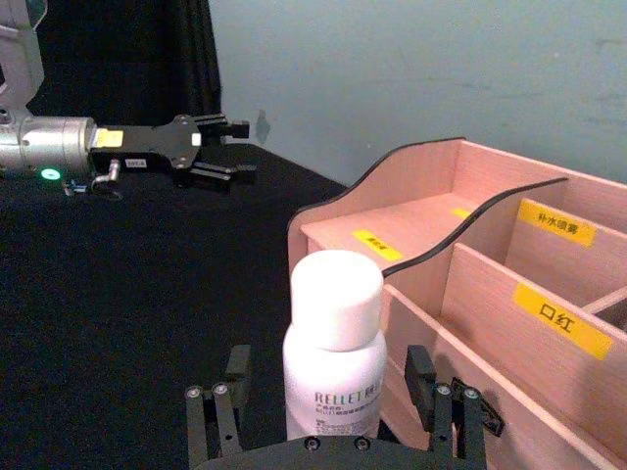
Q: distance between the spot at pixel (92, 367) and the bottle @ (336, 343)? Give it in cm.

About 24.4 cm.

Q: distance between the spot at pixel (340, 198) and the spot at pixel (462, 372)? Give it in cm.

About 18.2 cm.

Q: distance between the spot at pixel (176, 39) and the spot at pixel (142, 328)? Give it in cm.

About 78.2 cm.

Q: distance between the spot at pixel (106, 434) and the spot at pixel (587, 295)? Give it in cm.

About 31.9 cm.

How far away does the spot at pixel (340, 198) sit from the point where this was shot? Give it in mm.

About 332 mm.

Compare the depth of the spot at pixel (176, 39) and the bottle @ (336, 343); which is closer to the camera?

The bottle @ (336, 343).

